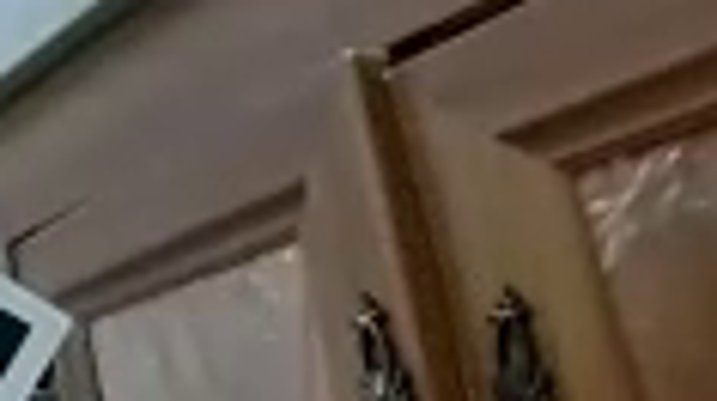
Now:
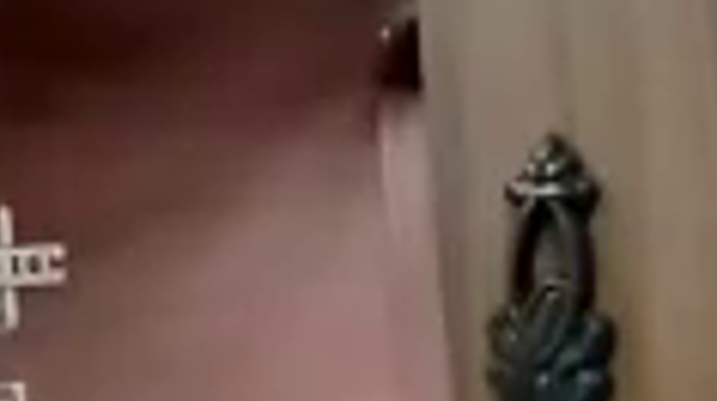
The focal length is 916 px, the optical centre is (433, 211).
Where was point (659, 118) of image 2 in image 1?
[561, 275]
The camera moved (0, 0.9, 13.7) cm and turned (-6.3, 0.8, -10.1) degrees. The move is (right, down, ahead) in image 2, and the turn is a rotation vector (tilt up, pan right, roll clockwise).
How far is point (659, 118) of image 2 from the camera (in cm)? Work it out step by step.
Same point in image 1: (561, 275)
Lens distortion: small
Corrected for the turn = (561, 275) rotated by (6.3, -0.8, 10.1) degrees = (543, 195)
Disparity in x = 543 - 659 = -116 px
Pixels from centre = 543 - 433 = 110 px
Depth = (focal length × move right - pixels from centre × move ahead) / disparity = (916 × 0 - 110 × 13.7) / (-116) = (0 - 1507) / (-116) = -1507 / (-116) = 13.0 cm
